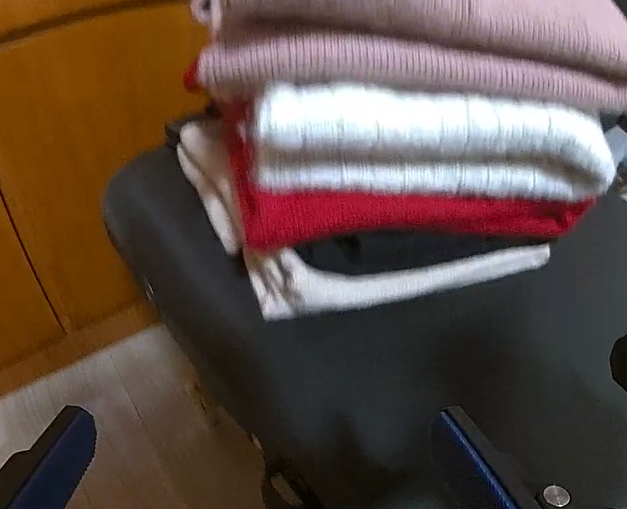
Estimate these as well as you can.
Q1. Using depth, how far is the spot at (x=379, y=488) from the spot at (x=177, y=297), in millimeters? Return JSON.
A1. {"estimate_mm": 166}

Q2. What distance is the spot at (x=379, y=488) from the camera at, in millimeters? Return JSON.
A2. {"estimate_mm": 153}

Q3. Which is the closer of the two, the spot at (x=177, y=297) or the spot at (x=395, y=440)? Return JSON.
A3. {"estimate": "spot at (x=395, y=440)"}

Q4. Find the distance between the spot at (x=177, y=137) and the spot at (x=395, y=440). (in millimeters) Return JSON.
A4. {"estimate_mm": 311}

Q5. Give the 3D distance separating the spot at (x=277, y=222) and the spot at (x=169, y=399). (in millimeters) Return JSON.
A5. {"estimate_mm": 680}

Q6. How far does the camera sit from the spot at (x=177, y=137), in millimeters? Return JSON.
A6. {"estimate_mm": 348}

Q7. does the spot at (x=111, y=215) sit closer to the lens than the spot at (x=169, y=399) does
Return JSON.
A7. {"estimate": true}

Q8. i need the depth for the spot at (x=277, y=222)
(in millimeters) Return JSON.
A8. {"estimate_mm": 182}

